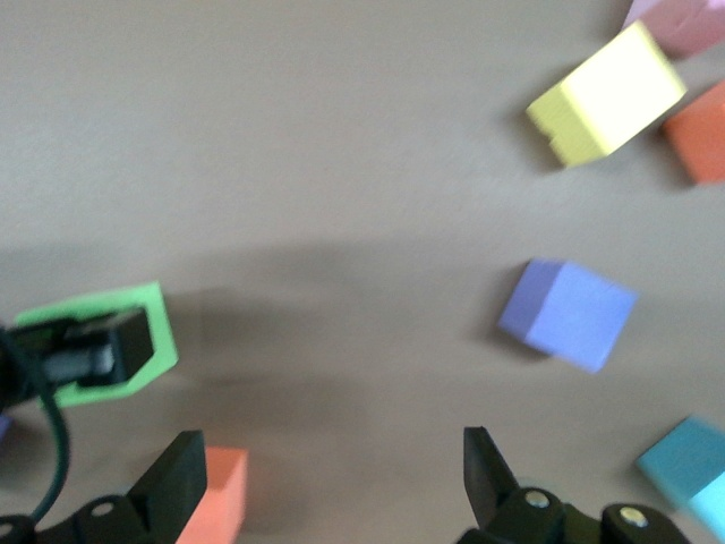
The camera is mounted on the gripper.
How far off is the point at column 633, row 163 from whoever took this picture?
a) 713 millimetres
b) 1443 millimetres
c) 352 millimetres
c)
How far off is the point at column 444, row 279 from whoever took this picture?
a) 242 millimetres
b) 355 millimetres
b)
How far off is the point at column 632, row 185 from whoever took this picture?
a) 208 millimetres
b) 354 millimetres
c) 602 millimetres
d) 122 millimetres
b)
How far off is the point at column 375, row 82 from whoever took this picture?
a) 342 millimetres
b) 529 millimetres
a)
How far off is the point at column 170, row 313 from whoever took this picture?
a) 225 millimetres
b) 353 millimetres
b)
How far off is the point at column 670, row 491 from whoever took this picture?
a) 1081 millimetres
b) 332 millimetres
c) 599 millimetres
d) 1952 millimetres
b)
